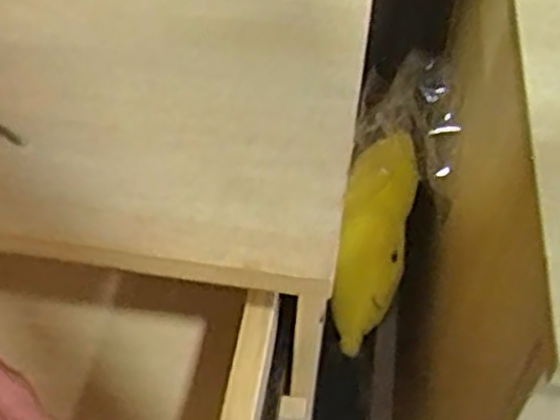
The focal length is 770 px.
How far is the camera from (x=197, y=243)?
0.39 m

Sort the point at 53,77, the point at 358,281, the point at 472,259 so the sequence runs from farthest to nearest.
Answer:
the point at 358,281 → the point at 472,259 → the point at 53,77

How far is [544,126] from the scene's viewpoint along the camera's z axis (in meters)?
0.46

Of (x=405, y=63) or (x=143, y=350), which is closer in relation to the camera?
(x=143, y=350)

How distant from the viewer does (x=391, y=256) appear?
0.73 meters

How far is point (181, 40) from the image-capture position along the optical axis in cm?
50.7

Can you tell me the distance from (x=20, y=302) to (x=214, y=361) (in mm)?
135

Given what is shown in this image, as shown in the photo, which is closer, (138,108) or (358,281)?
(138,108)

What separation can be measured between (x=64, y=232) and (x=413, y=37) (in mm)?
679

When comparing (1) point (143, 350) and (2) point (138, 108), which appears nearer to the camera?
(2) point (138, 108)

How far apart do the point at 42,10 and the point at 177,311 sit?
0.21 meters

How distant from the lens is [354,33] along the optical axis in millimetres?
532

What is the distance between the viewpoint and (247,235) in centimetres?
39.2

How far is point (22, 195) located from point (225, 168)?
0.347 ft

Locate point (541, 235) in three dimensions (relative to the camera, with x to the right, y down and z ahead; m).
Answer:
(0.141, 0.014, 0.407)

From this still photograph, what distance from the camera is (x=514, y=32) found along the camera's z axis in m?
0.56

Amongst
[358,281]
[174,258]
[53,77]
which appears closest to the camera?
[174,258]

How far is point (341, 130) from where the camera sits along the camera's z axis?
463 mm

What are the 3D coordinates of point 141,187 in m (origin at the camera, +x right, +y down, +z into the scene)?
(-0.072, -0.011, 0.414)

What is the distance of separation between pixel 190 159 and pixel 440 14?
22.82 inches

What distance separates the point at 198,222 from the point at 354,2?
0.23m

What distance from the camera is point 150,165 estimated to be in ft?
1.40

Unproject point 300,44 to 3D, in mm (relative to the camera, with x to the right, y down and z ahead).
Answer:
(14, -106, 515)
